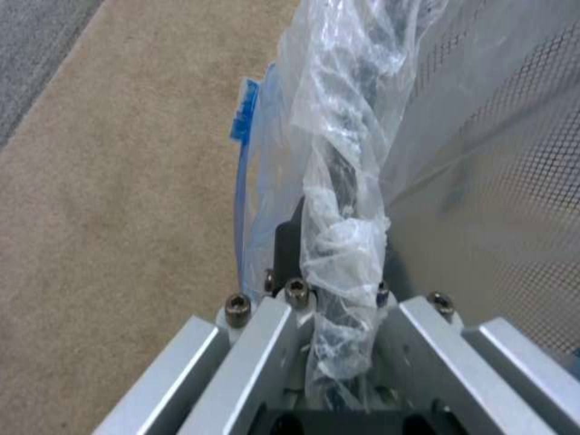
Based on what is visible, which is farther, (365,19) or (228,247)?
(228,247)

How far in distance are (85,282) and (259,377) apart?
16.54 inches

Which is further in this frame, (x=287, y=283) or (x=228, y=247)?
(x=228, y=247)

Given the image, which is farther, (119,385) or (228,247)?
(228,247)

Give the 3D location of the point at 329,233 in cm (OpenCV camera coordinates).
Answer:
(1.4, 0.3, 10.1)

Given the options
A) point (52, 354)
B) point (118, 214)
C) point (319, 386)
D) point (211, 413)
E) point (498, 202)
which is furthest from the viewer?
point (118, 214)

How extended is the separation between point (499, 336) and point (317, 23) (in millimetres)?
97

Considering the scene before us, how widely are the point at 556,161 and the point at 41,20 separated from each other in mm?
758

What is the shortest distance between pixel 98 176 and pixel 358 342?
1.586 feet

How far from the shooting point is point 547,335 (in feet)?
0.658

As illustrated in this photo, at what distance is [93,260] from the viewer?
0.407 meters

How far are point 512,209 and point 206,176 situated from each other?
40.2 cm

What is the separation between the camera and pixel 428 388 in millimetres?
77

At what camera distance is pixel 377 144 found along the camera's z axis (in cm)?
10.9

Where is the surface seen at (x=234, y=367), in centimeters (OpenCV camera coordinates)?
(-1.3, 2.6, 7.1)

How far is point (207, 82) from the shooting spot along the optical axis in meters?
0.546

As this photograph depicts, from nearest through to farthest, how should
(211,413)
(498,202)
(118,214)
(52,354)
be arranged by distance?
(211,413) → (498,202) → (52,354) → (118,214)

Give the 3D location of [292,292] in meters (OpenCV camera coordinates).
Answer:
(0.001, 0.018, 0.098)

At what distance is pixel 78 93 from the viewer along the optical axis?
1.629 feet

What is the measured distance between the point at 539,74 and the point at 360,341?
0.601 ft

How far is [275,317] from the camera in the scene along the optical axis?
0.084 m

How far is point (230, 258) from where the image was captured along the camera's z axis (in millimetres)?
440

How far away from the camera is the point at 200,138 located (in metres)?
0.503
